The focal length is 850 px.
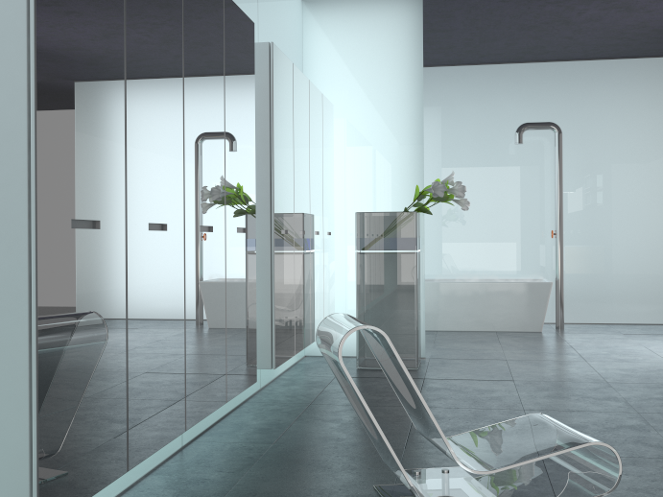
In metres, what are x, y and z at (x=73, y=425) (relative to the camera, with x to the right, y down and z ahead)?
(-0.84, 0.58, 2.76)

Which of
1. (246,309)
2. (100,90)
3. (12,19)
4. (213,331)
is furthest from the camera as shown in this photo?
(246,309)

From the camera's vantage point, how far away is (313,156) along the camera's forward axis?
7.26 m

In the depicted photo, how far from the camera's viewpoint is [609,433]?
17.8 ft

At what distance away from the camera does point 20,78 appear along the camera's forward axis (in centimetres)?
252

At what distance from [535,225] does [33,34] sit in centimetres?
1058

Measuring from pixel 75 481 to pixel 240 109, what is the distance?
8.62 ft

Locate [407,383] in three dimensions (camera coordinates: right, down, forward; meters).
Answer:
(0.33, 0.58, 3.71)

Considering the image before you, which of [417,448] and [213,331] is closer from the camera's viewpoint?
[213,331]

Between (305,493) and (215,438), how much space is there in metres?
1.29

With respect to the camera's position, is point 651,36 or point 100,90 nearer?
point 100,90

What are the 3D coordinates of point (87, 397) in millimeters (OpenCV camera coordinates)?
(-824, 504, 2864)

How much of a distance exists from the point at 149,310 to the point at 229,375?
1283 millimetres

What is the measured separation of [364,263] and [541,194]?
5136 mm

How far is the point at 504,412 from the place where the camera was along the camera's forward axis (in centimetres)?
609

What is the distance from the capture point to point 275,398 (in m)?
6.61

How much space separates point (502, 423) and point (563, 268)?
7.67 m

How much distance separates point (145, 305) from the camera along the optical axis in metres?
3.39

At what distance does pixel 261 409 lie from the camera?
20.4ft

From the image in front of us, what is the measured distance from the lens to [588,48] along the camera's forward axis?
11527mm

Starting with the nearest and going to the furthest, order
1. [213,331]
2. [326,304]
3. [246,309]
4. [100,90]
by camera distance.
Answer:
1. [100,90]
2. [213,331]
3. [246,309]
4. [326,304]

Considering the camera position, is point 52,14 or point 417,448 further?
point 417,448

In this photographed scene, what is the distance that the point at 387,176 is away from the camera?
29.0 ft
